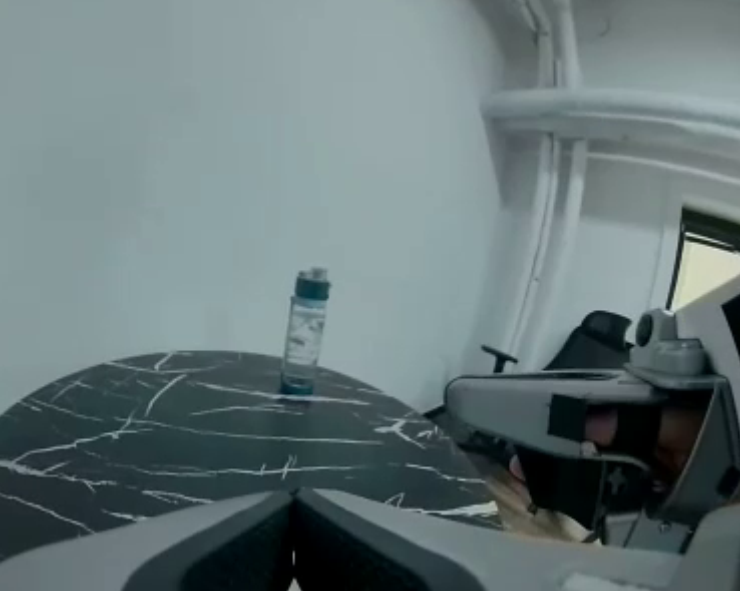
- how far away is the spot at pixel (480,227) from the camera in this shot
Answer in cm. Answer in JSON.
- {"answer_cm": 190}
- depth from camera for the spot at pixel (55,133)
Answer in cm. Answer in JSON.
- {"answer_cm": 42}
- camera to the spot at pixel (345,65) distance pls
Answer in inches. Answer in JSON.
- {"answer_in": 38}
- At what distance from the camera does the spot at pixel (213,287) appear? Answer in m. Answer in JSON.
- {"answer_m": 0.81}
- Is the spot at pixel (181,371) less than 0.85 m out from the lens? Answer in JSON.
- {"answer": true}
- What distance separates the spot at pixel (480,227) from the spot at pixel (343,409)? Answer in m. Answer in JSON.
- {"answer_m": 1.64}
